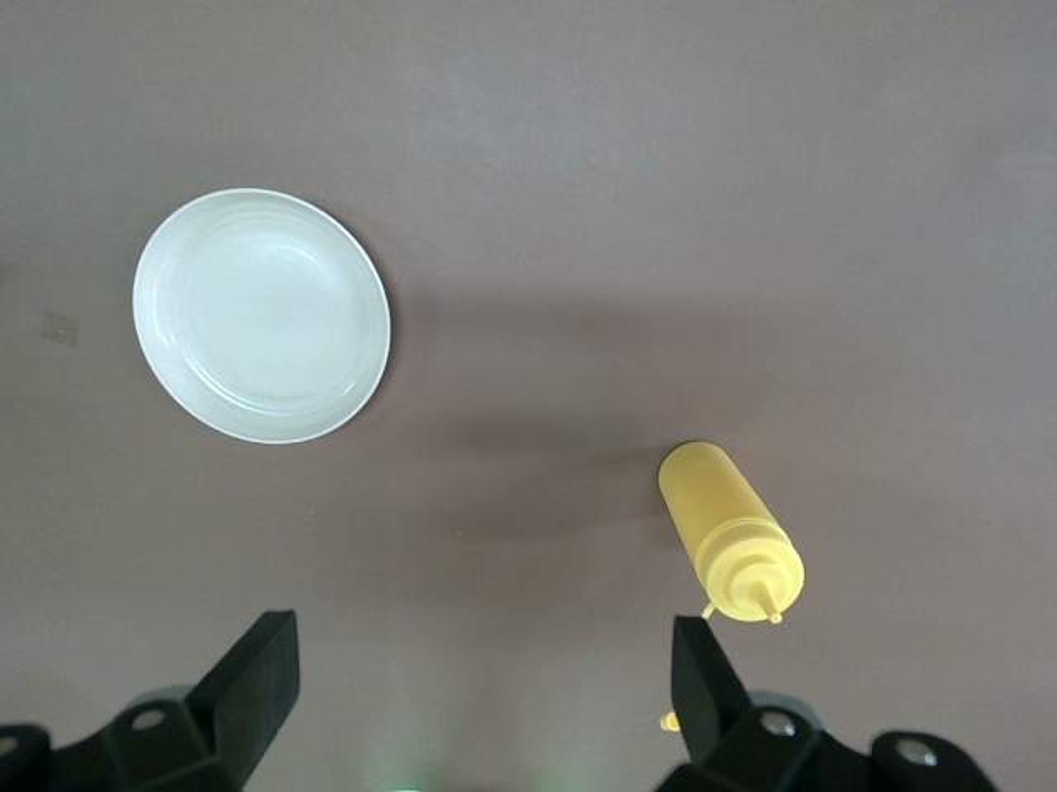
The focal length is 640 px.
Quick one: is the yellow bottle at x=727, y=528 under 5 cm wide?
no
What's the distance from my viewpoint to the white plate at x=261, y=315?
50.7 cm
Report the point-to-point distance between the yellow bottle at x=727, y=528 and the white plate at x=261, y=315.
38.4 cm
